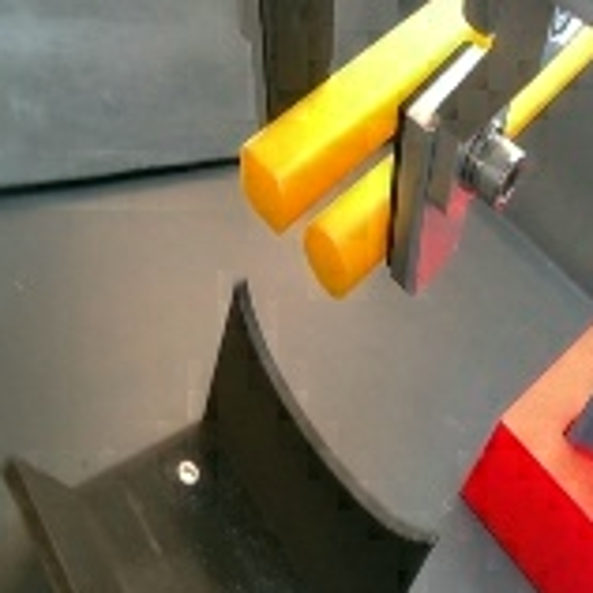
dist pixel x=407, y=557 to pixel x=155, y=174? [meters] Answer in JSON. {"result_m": 0.299}
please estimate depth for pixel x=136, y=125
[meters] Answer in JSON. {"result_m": 0.425}
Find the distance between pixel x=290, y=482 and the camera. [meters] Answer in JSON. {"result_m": 0.261}
